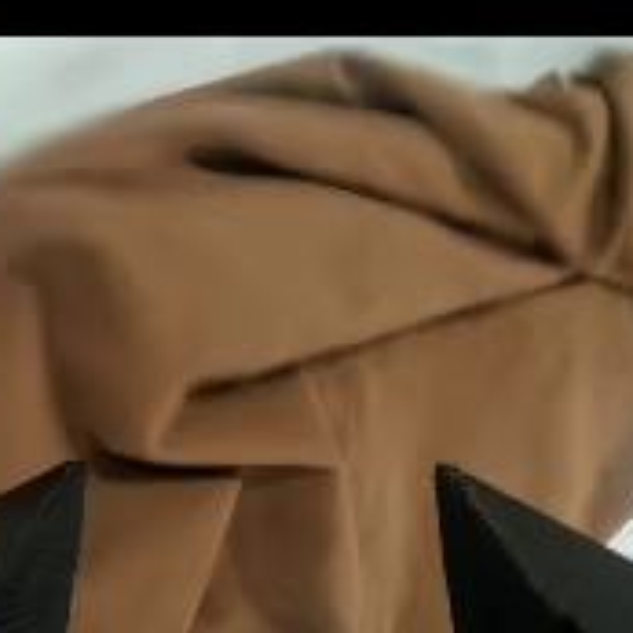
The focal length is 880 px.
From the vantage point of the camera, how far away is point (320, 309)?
311mm

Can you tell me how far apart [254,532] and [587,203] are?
20.4cm

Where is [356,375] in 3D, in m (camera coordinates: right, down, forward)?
(0.015, 0.023, 0.340)

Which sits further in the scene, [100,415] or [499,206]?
[499,206]

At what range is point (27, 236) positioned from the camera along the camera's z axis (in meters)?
0.24

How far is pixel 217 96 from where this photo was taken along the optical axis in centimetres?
27.5

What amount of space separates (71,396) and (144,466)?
36 millimetres

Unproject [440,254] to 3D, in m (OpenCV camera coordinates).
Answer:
(0.048, -0.024, 0.345)

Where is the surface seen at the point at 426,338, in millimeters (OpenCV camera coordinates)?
(45, 9, 361)

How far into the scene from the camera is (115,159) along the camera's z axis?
0.838 feet

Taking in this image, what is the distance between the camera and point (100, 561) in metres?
0.27

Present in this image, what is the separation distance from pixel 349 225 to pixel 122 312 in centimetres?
9.5

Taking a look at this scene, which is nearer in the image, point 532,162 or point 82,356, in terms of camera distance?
point 82,356

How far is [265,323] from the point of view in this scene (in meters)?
0.30

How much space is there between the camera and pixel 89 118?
0.813 feet

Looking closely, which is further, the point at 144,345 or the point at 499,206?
the point at 499,206

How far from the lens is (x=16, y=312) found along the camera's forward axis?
0.803ft

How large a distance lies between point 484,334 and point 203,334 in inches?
5.82

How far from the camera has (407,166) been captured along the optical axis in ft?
1.07

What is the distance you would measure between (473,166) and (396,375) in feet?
0.28

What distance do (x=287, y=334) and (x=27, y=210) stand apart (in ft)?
0.33
